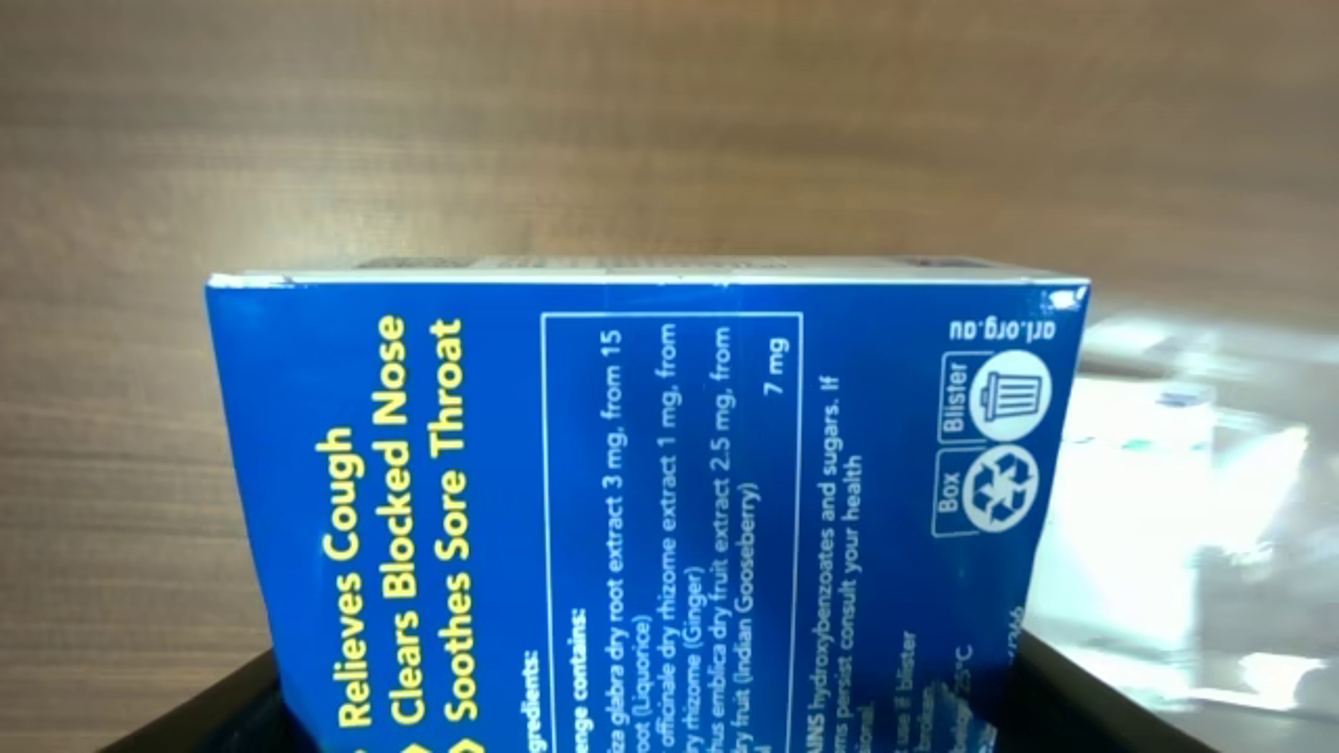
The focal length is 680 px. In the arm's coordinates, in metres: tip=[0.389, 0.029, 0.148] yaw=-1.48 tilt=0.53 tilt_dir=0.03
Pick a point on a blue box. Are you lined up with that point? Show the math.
Blue box: at (643, 492)
Where the gripper would land: (665, 618)
Offset right in the image ~ -0.003 m
Offset up in the image ~ 0.020 m
Image right, in the arm's axes = (cos(yaw), sin(yaw)) = (cos(-1.48), sin(-1.48)) = (0.091, -0.996)
Image up, in the arm's axes = (-sin(yaw), cos(yaw)) = (0.996, 0.091)
Move = offset right * image right + offset up * image up = -0.003 * (0.091, -0.996) + 0.020 * (0.996, 0.091) = (0.020, 0.005) m
Goal = tip + move = (0.389, 0.029) + (0.020, 0.005) = (0.409, 0.034) m
Distance to move = sqrt(0.020**2 + 0.005**2) = 0.021 m
Lined up (within 0.02 m)? 0.021 >= 0.02, so no
